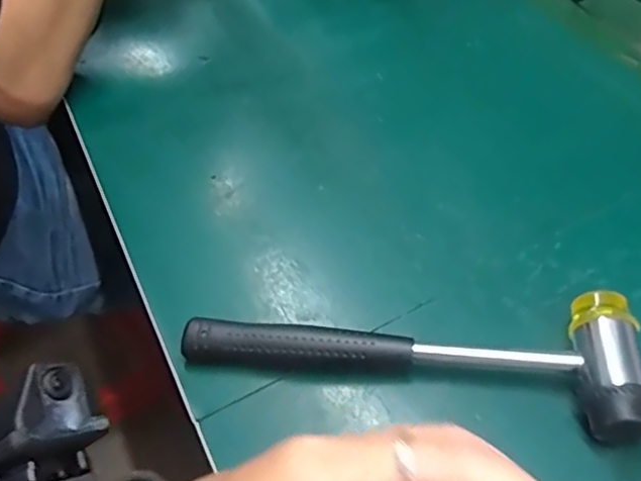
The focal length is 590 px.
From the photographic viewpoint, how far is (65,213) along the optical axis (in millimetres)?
662

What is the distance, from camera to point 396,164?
448mm

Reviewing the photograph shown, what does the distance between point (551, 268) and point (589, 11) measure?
341mm

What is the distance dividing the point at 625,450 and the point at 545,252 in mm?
133

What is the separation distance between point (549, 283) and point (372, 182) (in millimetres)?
145

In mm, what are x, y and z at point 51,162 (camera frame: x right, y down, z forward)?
(-329, -96, 738)

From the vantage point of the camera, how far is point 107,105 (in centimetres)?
53.0

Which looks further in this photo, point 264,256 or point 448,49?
point 448,49

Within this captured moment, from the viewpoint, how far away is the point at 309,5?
59.8 centimetres

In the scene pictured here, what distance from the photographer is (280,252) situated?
404 millimetres

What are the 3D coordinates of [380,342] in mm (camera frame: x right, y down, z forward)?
(34, 57, 330)

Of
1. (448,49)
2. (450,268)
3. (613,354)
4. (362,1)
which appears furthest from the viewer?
(362,1)

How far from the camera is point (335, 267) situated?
15.45 inches

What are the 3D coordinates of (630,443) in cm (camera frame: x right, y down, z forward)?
(16.4, 10.7, 30.1)

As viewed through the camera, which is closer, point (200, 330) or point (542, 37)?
point (200, 330)

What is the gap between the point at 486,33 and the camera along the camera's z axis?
1.800 feet

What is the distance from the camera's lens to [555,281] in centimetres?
37.1

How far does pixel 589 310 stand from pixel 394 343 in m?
0.112

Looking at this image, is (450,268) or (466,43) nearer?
(450,268)

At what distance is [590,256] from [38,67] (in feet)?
1.418

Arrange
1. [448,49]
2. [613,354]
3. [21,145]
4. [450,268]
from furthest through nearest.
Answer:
[21,145] → [448,49] → [450,268] → [613,354]

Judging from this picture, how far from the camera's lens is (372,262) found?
0.390m

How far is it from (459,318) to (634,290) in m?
0.114
